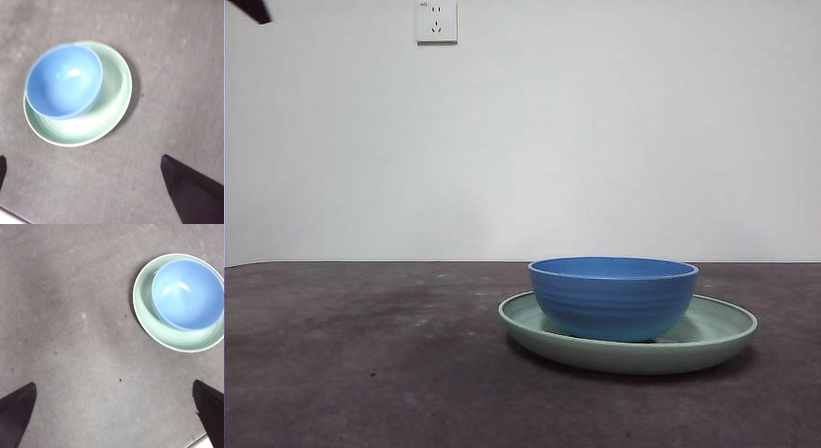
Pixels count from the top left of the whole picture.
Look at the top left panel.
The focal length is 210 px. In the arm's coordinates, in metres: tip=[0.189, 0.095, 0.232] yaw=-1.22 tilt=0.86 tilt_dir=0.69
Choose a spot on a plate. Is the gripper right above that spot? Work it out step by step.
Plate: at (112, 107)
Where the gripper would land: (136, 189)
Offset right in the picture ≈ -0.025 m
Offset up in the picture ≈ 0.130 m
Picture right, in the arm's axes = (cos(yaw), sin(yaw)) = (cos(-1.22), sin(-1.22)) = (0.344, -0.939)
Picture up, in the arm's axes = (-sin(yaw), cos(yaw)) = (0.939, 0.344)
Move = offset right × picture right + offset up × picture up = -0.025 × (0.344, -0.939) + 0.130 × (0.939, 0.344) = (0.113, 0.068) m
Target = tip + move = (0.189, 0.095) + (0.113, 0.068) = (0.302, 0.163) m
Length of the move = √(0.113² + 0.068²) = 0.132 m
Lined up (within 0.02 m)? 0.132 ≥ 0.02, so no
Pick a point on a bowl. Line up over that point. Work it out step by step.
Bowl: at (64, 80)
Where the gripper would land: (136, 189)
Offset right in the picture ≈ -0.114 m
Offset up in the picture ≈ 0.198 m
Picture right, in the arm's axes = (cos(yaw), sin(yaw)) = (cos(-1.22), sin(-1.22)) = (0.344, -0.939)
Picture up, in the arm's axes = (-sin(yaw), cos(yaw)) = (0.939, 0.344)
Move = offset right × picture right + offset up × picture up = -0.114 × (0.344, -0.939) + 0.198 × (0.939, 0.344) = (0.147, 0.175) m
Target = tip + move = (0.189, 0.095) + (0.147, 0.175) = (0.336, 0.270) m
Length of the move = √(0.147² + 0.175²) = 0.229 m
Lined up before moving (within 0.02 m)? 0.229 ≥ 0.02, so no
